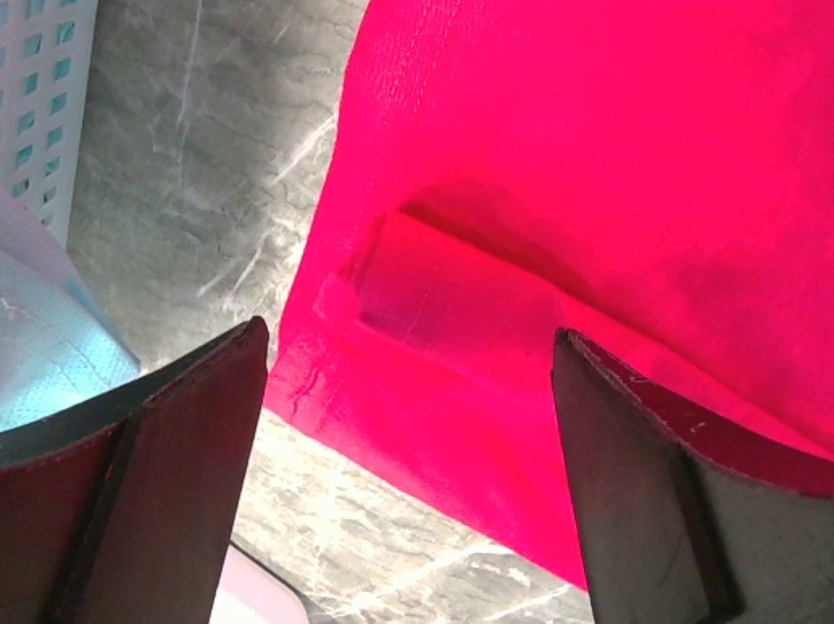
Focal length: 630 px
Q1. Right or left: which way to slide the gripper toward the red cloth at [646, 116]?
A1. Right

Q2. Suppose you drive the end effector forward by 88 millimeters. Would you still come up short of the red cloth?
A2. Nope

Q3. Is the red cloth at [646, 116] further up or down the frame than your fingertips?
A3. Up

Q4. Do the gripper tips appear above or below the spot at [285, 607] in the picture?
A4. Above

